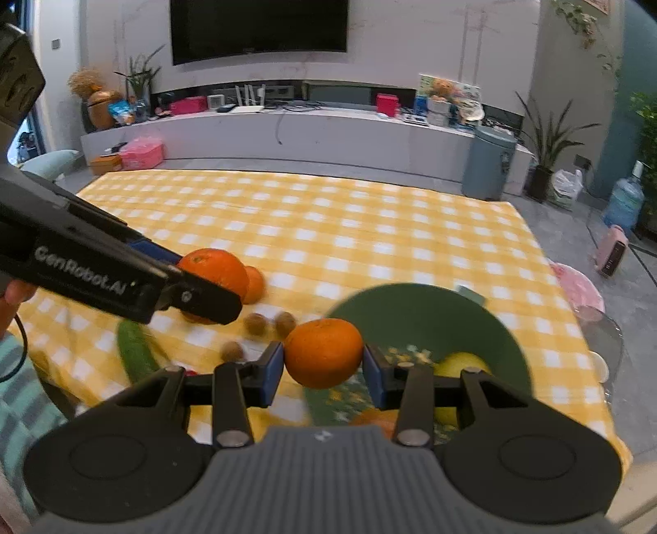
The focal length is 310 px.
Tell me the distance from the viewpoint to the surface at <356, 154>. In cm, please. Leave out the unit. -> 172.8
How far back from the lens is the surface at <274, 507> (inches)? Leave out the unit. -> 1.5
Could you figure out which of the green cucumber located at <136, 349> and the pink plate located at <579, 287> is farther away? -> pink plate
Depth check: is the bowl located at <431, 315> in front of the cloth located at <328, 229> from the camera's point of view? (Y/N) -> Y
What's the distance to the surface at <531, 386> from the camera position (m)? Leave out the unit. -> 0.202
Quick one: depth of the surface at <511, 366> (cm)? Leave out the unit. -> 23.3
